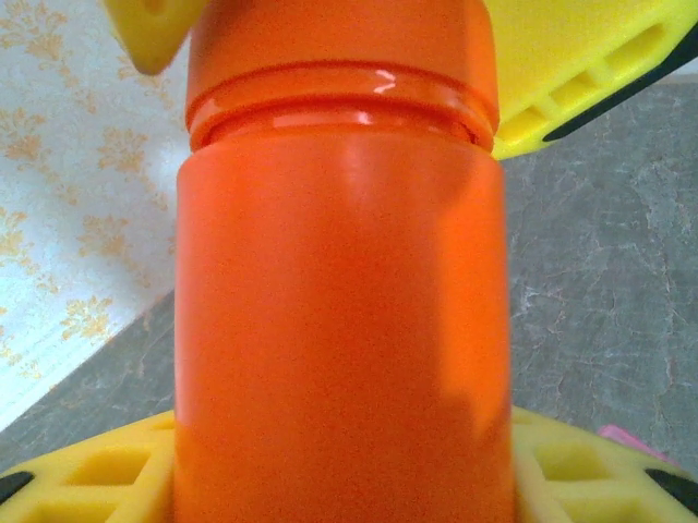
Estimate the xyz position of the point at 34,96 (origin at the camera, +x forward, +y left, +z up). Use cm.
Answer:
(39.6, 28.8, 15.5)

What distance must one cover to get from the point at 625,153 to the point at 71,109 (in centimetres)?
54.6

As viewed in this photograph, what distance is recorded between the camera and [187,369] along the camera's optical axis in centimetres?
6.0

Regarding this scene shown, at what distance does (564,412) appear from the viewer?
262mm

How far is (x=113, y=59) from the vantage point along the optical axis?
1.417ft

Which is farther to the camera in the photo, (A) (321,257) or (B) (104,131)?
(B) (104,131)

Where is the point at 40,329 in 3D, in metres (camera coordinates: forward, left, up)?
(0.444, 0.316, -0.070)

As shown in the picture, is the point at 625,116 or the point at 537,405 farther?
the point at 625,116

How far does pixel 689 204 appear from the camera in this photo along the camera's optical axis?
1.133ft

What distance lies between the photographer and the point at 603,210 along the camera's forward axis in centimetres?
37.2

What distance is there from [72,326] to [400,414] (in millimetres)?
513

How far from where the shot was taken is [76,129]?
0.424 m

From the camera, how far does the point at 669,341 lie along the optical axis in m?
0.271

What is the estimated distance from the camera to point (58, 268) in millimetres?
442

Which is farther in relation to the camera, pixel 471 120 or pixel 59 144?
pixel 59 144

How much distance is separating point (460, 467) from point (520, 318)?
29.2 cm

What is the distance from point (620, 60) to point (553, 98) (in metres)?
0.013

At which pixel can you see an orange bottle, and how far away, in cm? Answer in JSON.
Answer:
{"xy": [343, 272], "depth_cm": 5.2}
